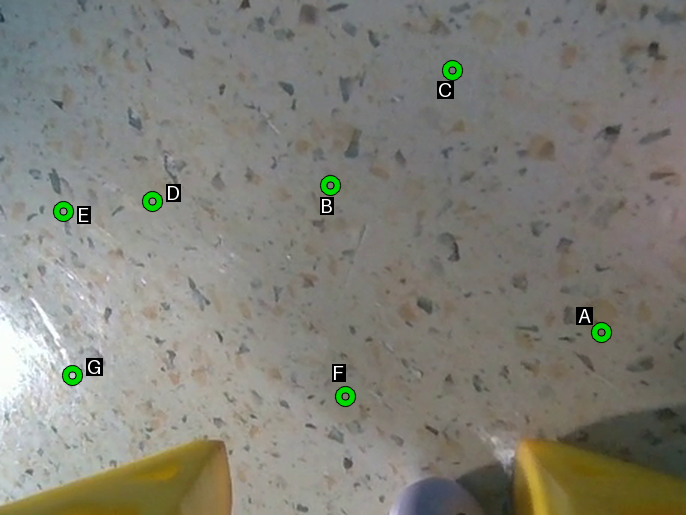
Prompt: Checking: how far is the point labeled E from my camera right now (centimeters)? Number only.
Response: 12.4

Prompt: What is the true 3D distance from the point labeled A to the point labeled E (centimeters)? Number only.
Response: 10.6

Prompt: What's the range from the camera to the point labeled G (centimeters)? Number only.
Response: 13.6

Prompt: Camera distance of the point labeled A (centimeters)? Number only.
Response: 8.2

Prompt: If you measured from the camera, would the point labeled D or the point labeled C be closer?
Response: point labeled C

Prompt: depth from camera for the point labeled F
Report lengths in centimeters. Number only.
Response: 10.4

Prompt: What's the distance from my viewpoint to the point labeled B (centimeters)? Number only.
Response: 9.6

